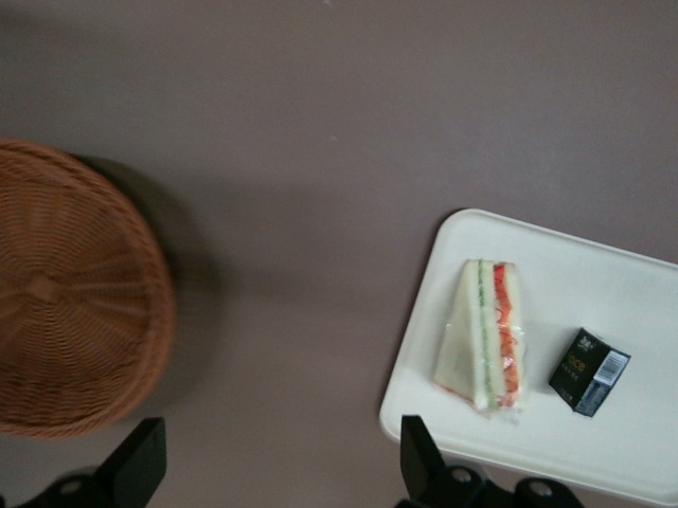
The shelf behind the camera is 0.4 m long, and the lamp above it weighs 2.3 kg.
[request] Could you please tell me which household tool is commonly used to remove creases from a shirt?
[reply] A clothes iron
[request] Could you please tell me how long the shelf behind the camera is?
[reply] 0.4 m
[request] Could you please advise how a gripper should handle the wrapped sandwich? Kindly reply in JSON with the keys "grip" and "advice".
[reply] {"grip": "gentle", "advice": "Hold it lightly by its sides and lift slowly so that it is not squashed."}
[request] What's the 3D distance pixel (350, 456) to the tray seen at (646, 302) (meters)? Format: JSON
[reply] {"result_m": 0.358}
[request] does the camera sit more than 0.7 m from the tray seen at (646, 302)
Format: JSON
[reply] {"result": false}
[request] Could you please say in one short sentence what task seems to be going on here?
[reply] A gripper seems to be getting ready to move items between the tray and the basket.
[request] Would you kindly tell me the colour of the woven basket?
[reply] Reddish brown
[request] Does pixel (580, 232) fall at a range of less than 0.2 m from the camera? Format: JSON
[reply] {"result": false}
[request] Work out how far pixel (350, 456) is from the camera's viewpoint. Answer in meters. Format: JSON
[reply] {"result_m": 0.466}
